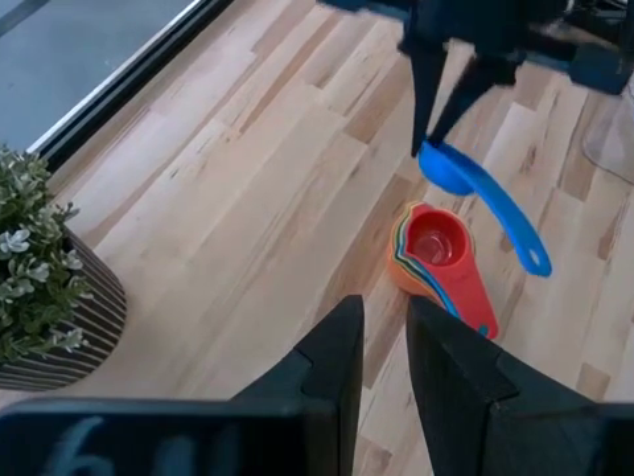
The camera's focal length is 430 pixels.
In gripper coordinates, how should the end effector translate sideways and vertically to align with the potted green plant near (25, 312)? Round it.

Move the gripper 20 centimeters to the left and 7 centimeters down.

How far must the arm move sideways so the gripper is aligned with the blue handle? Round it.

About 9 centimeters to the right.

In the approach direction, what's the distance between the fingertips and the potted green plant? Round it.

Still 13 centimeters.

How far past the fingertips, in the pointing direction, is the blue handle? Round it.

Approx. 14 centimeters.

